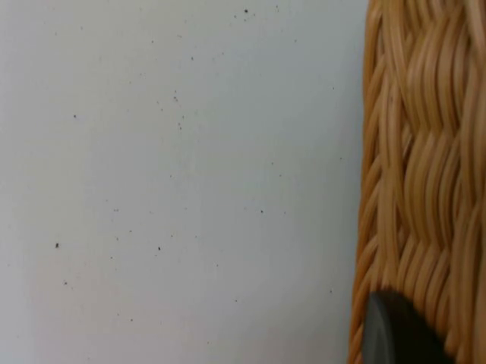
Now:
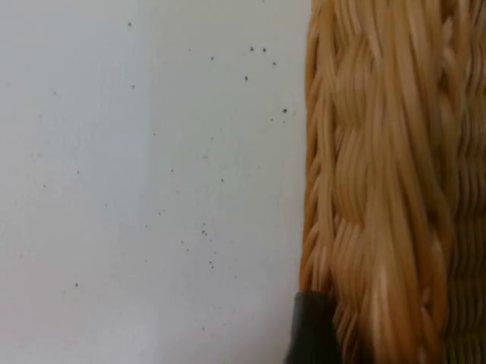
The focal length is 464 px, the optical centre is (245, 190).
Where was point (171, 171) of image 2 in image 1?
[152, 42]
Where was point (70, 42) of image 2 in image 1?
out of view
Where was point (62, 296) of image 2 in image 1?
[64, 123]
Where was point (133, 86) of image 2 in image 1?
out of view
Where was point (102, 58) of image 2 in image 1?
out of view
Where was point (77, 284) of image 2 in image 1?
[75, 117]
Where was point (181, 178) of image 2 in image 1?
[160, 50]
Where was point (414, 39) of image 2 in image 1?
out of view
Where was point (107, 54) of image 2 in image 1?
out of view
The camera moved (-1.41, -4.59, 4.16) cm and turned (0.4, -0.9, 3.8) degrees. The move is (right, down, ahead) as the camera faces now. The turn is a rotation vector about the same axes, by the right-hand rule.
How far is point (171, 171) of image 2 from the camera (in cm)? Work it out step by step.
In image 1: (152, 42)
Lens distortion: small
Corrected for the turn = (152, 42) rotated by (-0.4, 0.9, -3.8) degrees = (150, 52)
Shift in y = 52 − 171 = -119 px
Pixels from centre = 52 − 190 = -138 px
Depth = (focal length × move down − pixels from centre × move ahead) ÷ shift = (464 × (-4.59) − (-138) × 4.16) ÷ (-119) = (-2129.76 − (-574.08)) ÷ (-119) = -1555.68 ÷ (-119) = 13.1 cm
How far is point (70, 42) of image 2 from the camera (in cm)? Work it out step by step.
In image 1: out of view, so can't triangulate
Estimated depth ≈ 11.8 cm
